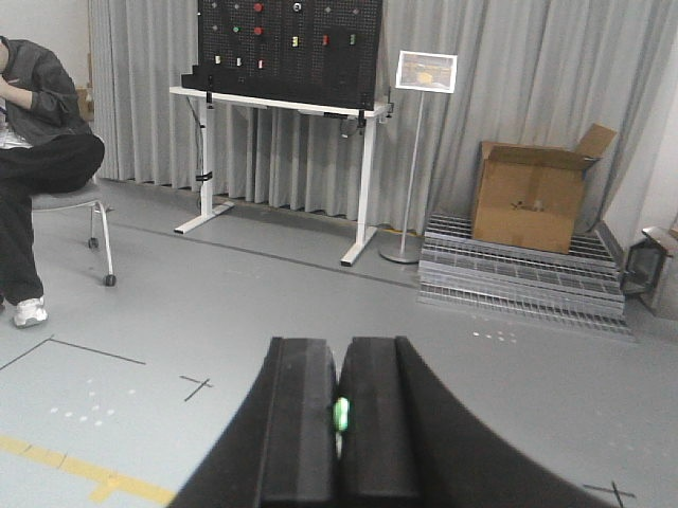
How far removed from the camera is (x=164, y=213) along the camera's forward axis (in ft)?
11.183

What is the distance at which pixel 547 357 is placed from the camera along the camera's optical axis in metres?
2.130

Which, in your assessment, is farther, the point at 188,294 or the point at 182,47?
the point at 182,47

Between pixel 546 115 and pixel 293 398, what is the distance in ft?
10.779

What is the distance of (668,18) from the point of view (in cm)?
267.2

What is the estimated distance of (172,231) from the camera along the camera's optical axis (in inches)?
122.75

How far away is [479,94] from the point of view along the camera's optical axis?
10.215 ft

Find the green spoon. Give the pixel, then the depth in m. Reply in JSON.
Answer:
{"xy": [340, 414], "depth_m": 0.098}

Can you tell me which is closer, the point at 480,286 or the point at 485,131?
the point at 480,286

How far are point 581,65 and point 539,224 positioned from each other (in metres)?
0.984

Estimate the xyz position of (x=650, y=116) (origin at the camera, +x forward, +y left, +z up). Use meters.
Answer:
(2.863, -1.696, 0.654)

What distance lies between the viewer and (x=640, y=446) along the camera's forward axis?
5.497 feet

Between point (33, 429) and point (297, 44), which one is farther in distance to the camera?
point (297, 44)

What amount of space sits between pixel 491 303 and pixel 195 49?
2475 mm

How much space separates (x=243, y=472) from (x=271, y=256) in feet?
9.210

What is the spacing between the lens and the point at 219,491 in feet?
0.233

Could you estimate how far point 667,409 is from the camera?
1.868 metres

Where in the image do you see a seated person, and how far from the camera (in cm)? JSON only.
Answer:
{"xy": [41, 139], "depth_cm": 220.3}

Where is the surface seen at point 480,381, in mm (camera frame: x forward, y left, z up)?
(1934, -524, -530)
